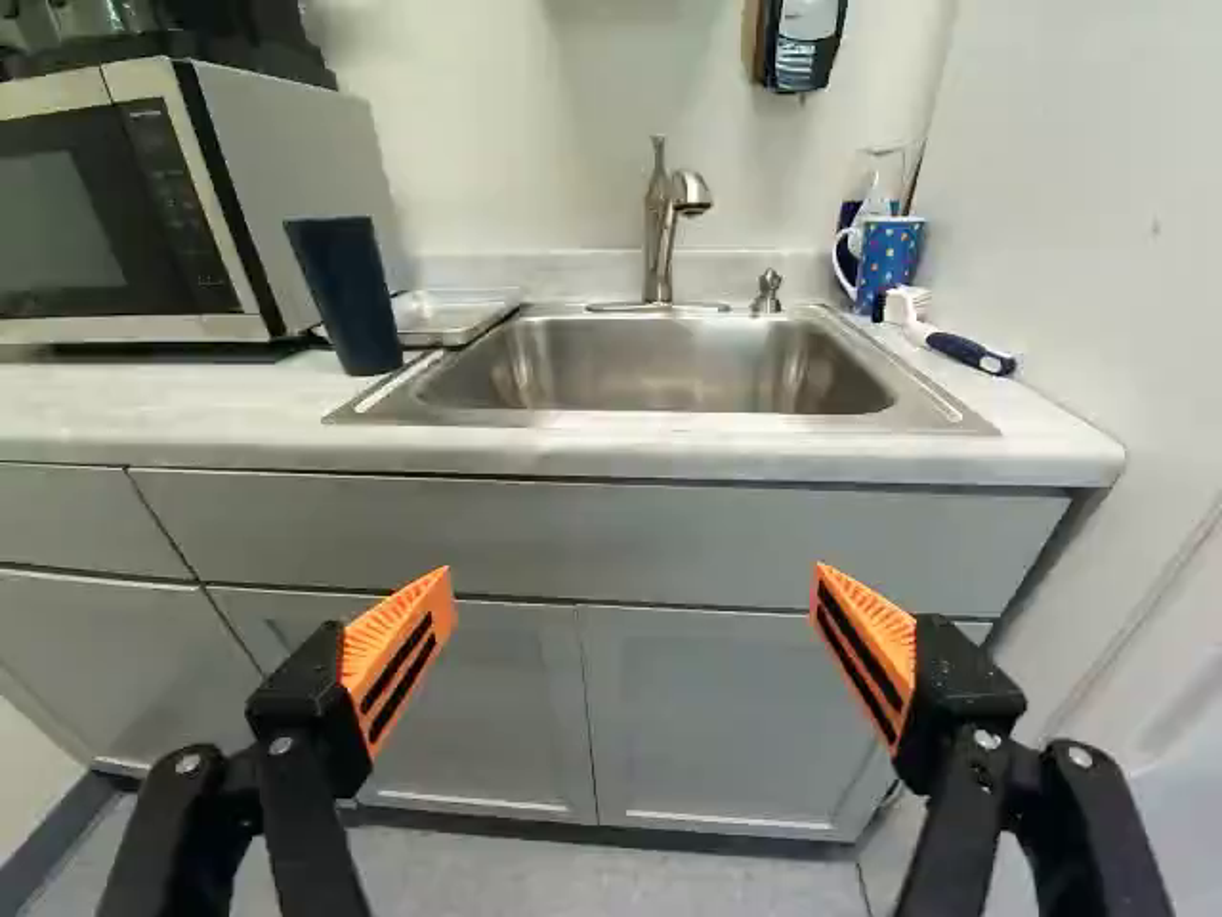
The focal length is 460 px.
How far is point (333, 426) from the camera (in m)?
0.440
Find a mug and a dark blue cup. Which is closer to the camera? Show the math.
Mug: at (892, 239), depth ≈ 68.9 cm
Dark blue cup: at (337, 249), depth ≈ 48.2 cm
Depths: 48.2 < 68.9
Answer: dark blue cup
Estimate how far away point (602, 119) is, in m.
0.777
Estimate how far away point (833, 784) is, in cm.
66.7
